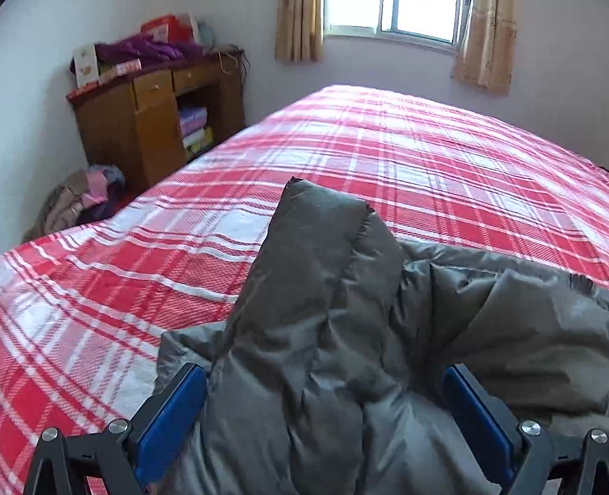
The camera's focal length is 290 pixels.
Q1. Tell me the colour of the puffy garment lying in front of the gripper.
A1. The puffy garment is dark grey.

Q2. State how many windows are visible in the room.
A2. There is one window visible.

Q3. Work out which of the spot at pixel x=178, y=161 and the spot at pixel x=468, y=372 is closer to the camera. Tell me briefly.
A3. Going with the spot at pixel x=468, y=372.

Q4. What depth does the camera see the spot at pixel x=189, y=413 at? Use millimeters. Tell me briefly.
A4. Around 82 millimetres.

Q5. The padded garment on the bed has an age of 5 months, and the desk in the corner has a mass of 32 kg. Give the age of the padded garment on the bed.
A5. 5 months

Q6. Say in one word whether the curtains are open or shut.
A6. Open

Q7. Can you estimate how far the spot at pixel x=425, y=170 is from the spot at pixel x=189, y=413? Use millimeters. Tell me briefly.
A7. About 376 millimetres.

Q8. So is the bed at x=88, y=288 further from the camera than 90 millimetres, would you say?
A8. yep

